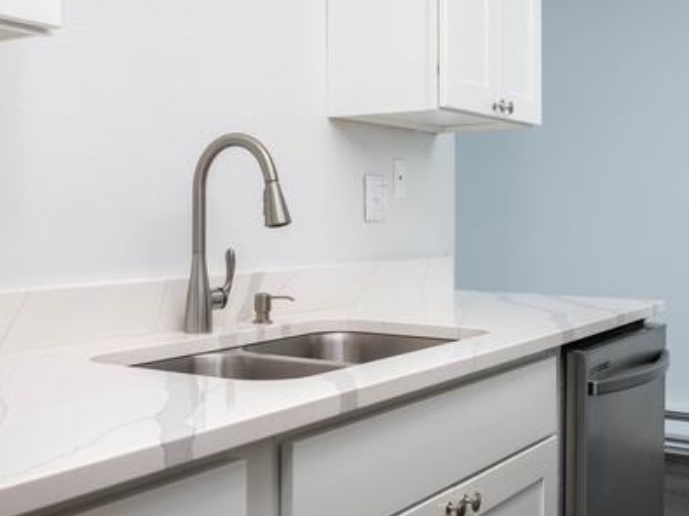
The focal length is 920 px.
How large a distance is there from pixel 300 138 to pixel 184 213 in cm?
47

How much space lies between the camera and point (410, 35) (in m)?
2.11

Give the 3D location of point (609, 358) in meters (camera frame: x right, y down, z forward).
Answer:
(0.56, 0.21, 1.98)

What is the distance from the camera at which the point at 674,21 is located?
4.35 metres

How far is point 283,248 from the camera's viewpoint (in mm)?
2092

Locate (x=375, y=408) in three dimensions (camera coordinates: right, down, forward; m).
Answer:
(0.04, 0.20, 1.26)

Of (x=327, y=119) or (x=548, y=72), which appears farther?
(x=548, y=72)

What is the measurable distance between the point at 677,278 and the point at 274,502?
145 inches

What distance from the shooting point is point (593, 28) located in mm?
4558

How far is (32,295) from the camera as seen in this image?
1.45 meters

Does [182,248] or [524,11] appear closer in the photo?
[182,248]

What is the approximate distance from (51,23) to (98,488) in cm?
60

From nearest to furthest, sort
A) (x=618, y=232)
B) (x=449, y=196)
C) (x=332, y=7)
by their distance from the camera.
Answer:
(x=332, y=7) < (x=449, y=196) < (x=618, y=232)

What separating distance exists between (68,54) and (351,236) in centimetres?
99

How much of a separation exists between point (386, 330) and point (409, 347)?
0.22 feet

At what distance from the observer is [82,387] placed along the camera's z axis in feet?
3.68

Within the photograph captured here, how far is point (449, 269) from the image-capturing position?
278 cm

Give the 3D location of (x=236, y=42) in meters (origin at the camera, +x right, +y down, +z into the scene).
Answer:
(-0.23, -0.46, 1.94)

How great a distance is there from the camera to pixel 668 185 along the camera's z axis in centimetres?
440

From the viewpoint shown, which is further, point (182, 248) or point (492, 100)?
point (492, 100)

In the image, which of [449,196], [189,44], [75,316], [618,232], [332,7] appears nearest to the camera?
[75,316]

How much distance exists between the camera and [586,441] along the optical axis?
6.20 feet

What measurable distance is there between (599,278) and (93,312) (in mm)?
3481
